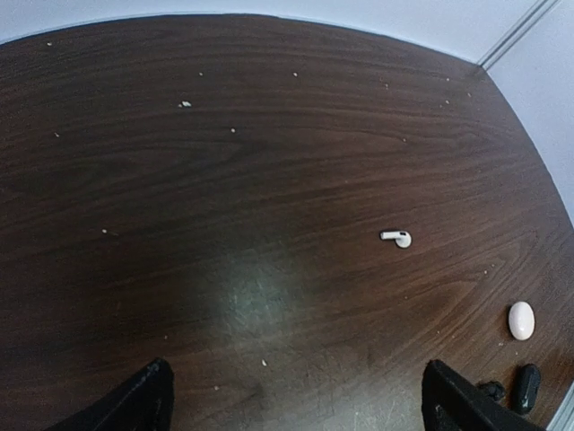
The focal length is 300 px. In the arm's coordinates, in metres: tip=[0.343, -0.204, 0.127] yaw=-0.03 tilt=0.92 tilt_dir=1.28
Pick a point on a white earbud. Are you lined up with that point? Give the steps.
White earbud: pixel (401, 237)
Where the gripper would land if lowered vertically: (243, 369)
Error right in the image ≈ 0.143 m
Error up in the image ≈ 0.118 m
Image right, in the arm's axes = (cos(yaw), sin(yaw)) = (cos(-0.03), sin(-0.03)) = (1.000, -0.030)
Image up, in the arm's axes = (-sin(yaw), cos(yaw)) = (0.030, 1.000)
Move = error right × image right + error up × image up = 0.143 × (1.000, -0.030) + 0.118 × (0.030, 1.000) = (0.147, 0.114) m
New position = tip + move = (0.343, -0.204) + (0.147, 0.114) = (0.490, -0.090) m
Distance to move = √(0.147² + 0.114²) = 0.186 m
Lined up (within 0.02 m)? 0.186 ≥ 0.02, so no
